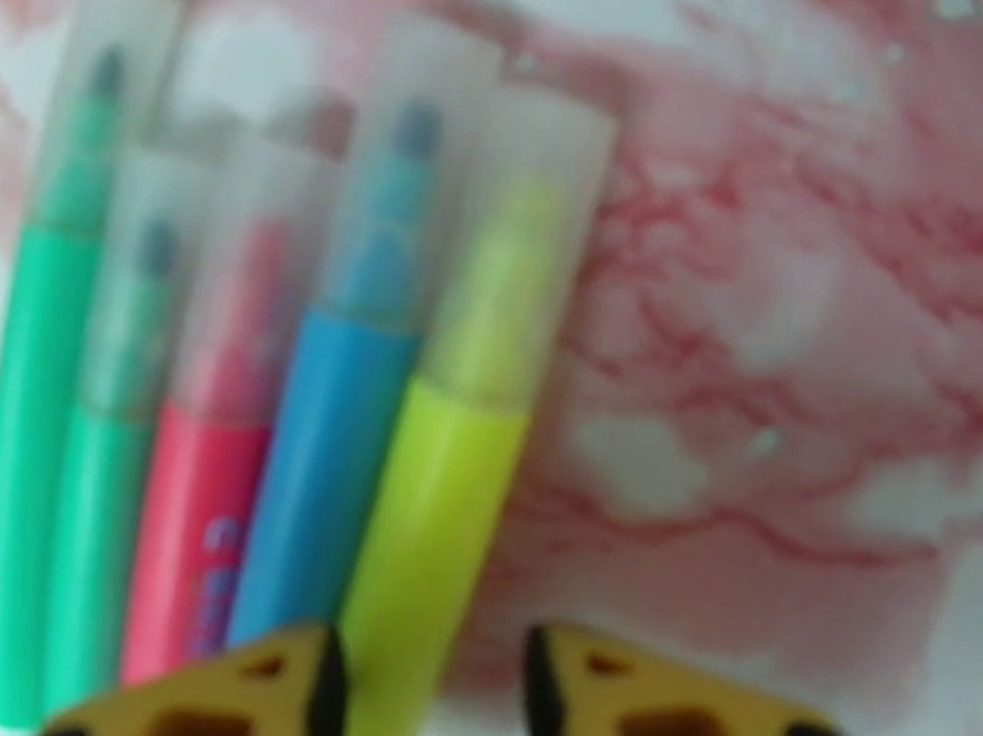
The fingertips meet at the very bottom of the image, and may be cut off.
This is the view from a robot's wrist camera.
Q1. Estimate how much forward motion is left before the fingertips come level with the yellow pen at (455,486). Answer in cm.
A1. 1.3

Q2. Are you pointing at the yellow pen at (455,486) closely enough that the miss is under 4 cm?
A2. yes

